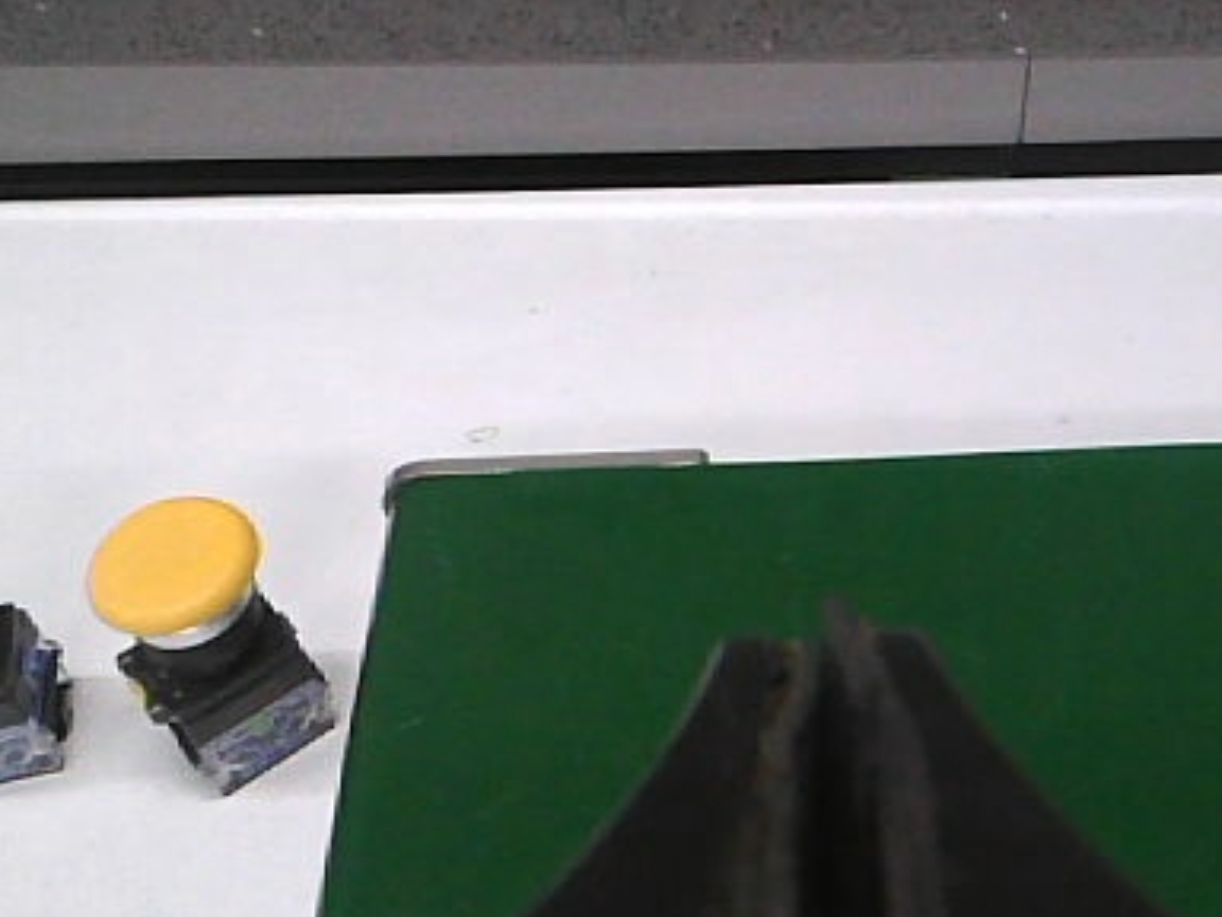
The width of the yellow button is 3.7 centimetres.
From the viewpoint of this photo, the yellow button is 36.1 centimetres away.
